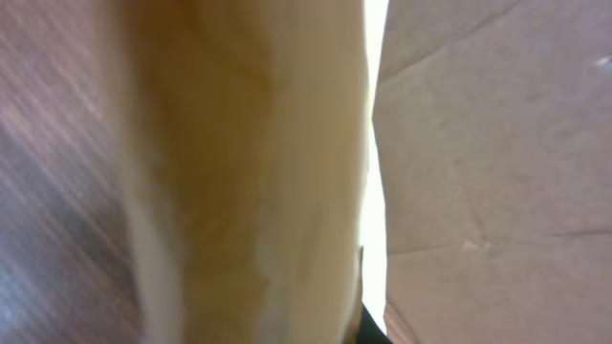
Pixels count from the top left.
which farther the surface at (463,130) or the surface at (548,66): surface at (463,130)
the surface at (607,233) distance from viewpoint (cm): 17.9
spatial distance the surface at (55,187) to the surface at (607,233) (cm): 32.2
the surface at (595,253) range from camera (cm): 18.8
